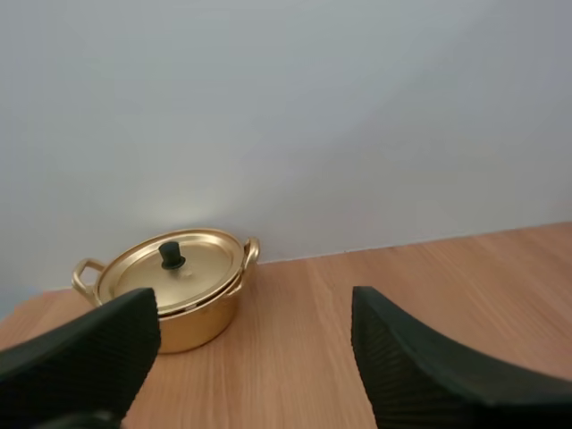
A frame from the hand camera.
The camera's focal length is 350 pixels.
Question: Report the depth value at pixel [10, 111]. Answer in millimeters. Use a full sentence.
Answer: In camera coordinates, pixel [10, 111] has a depth of 396 mm.

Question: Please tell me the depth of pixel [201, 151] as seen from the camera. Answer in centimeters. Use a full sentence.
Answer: Pixel [201, 151] is at a depth of 44.1 cm.

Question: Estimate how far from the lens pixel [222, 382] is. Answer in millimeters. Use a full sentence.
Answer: From where the picture was taken, pixel [222, 382] is about 344 mm away.

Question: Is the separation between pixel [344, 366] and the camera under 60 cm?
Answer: yes

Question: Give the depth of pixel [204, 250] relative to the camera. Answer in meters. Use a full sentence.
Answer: The camera is separated from pixel [204, 250] by 0.425 m.

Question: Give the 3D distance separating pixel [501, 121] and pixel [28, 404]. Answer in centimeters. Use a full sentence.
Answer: From pixel [501, 121] to pixel [28, 404] it is 55.3 cm.

